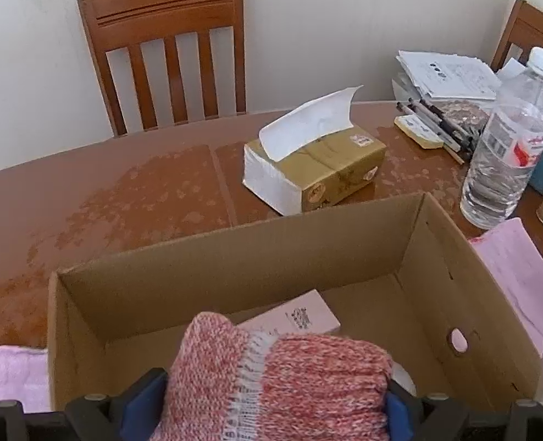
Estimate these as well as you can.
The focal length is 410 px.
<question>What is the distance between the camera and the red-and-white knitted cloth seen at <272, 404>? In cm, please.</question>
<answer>11.3</answer>
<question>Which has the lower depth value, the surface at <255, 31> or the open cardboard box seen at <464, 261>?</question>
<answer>open cardboard box seen at <464, 261></answer>
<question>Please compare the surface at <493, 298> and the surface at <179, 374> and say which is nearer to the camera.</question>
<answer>surface at <179, 374></answer>
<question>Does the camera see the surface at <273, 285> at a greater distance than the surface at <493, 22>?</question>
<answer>no</answer>
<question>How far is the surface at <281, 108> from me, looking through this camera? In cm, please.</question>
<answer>119.4</answer>
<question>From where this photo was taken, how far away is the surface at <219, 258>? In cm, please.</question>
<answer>29.2</answer>
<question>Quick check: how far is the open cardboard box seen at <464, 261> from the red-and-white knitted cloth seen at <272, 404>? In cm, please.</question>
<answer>22.1</answer>
